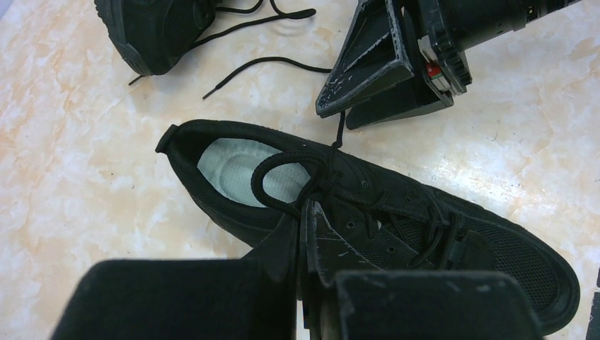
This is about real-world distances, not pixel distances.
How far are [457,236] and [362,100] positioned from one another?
0.358ft

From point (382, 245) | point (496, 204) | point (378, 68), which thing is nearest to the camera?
point (382, 245)

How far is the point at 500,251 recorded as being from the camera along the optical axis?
0.178 metres

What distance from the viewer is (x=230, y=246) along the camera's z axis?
274 mm

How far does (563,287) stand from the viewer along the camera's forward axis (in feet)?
0.585

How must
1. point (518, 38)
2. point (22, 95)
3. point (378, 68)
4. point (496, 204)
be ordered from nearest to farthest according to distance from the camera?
point (378, 68) → point (496, 204) → point (518, 38) → point (22, 95)

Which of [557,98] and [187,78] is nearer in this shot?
[557,98]

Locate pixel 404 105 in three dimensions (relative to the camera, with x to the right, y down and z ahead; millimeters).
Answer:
(80, -51, 245)

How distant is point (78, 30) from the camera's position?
1.229ft

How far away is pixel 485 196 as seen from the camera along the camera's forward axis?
0.831ft

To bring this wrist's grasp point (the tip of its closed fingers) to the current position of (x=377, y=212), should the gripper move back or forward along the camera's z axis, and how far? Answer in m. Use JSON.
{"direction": "forward", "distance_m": 0.023}

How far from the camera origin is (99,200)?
307mm

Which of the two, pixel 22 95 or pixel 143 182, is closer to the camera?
pixel 143 182

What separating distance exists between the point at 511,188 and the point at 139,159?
34.7cm

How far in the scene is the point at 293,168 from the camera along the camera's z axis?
19.5 centimetres

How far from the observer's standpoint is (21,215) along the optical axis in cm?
31.6

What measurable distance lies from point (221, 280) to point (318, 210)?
0.099 m

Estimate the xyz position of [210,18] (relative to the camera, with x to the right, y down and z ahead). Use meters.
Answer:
(-0.099, -0.159, 0.319)

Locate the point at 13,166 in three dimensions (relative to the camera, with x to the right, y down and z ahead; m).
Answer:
(-0.322, -0.004, 0.334)

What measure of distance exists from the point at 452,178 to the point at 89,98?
0.390 m

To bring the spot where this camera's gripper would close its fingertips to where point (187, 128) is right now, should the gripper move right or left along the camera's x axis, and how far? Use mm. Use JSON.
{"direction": "left", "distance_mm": 70}

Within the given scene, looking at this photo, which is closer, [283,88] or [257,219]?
[257,219]

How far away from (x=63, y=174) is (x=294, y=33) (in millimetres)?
288

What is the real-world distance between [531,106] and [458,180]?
3.73 inches

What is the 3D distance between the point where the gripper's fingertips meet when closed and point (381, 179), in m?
0.058

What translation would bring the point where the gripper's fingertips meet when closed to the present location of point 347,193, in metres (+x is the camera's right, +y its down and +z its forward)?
(0.023, -0.007, 0.015)

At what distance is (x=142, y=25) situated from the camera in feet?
0.809
